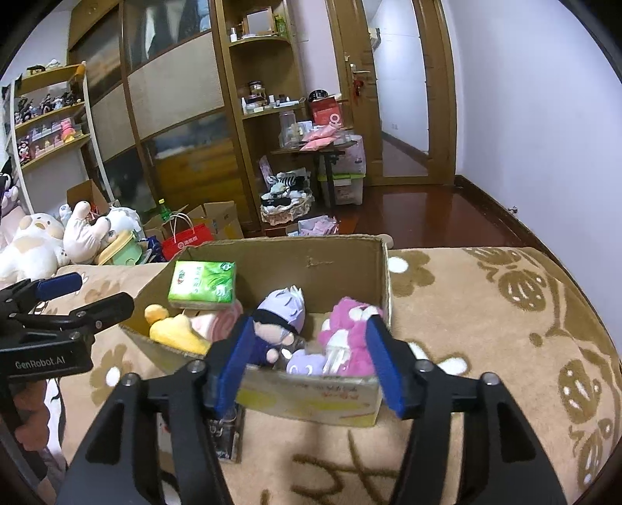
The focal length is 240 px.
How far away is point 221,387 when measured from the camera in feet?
0.224

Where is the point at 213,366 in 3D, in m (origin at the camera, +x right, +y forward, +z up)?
(-0.035, 0.077, -0.040)

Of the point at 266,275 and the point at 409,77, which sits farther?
the point at 409,77

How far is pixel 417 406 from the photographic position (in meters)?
0.057

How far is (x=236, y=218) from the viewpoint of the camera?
3.968 feet

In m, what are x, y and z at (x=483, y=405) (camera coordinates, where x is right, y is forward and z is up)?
(0.054, 0.049, -0.046)

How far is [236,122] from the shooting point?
1.050 m

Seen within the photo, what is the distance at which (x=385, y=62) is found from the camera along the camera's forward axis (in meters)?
1.254

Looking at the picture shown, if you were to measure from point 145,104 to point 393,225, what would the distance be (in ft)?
5.490

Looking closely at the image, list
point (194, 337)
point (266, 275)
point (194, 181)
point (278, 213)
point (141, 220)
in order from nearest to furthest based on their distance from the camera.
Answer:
point (194, 337) < point (266, 275) < point (278, 213) < point (194, 181) < point (141, 220)

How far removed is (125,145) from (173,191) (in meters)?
0.508

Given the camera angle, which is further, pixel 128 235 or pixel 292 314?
pixel 128 235

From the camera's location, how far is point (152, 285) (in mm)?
226

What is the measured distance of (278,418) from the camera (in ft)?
0.634

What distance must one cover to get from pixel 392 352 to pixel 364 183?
1.867 metres

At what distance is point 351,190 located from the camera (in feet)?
4.797

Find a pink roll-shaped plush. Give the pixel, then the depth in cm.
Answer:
(218,321), 25.3 cm

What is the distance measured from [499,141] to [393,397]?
1.699 metres
